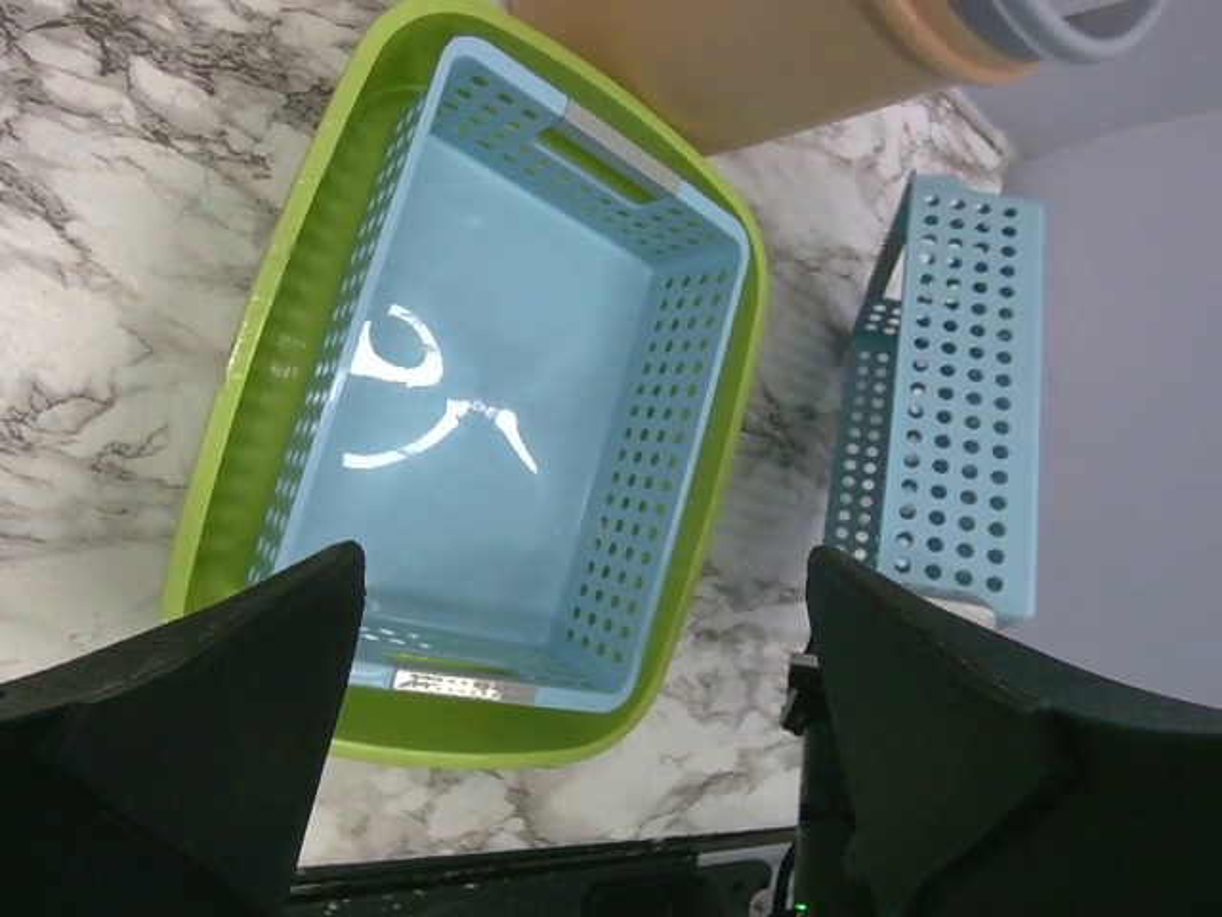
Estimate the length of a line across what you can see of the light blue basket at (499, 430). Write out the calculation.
Physical size ≈ 29.7 cm
Edge pixels: (421, 690), (603, 124)
Size in the image = √((603 − 421)² + (690 − 124)²) = 595 px
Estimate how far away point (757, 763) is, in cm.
63.2
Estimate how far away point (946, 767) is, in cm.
8.7
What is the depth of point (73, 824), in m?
0.07
